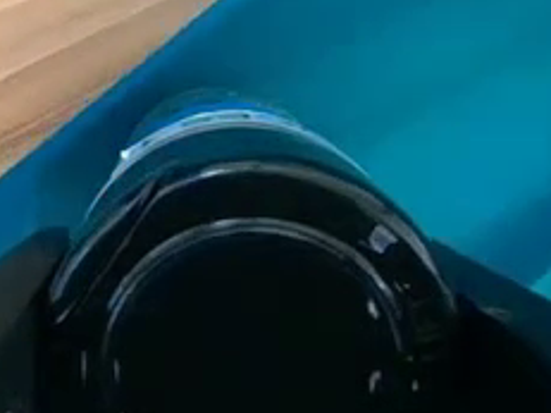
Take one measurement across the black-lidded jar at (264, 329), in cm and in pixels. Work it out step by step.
Actual size ≈ 4.1 cm
Endpoints: (52, 306), (448, 350)
Size in the image = √((448 - 52)² + (350 - 306)²) = 398 px
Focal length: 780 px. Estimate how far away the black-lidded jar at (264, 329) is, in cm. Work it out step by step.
Depth = focal length · actual size / size in the image = 780 · 4.1 / 398 = 8.0 cm
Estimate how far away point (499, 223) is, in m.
0.198
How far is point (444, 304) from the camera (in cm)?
8.0
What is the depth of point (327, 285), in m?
0.079
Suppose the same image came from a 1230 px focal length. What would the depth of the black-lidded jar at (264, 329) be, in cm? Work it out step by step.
Depth = focal length · actual size / size in the image = 1230 · 4.1 / 398 = 12.7 cm
